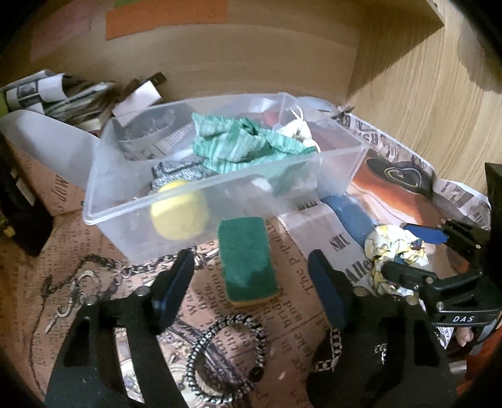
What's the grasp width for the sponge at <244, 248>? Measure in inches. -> My estimate is 1.3 in.
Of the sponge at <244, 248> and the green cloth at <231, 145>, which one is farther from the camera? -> That's the green cloth.
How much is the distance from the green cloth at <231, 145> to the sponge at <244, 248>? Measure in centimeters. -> I get 8.6 cm.
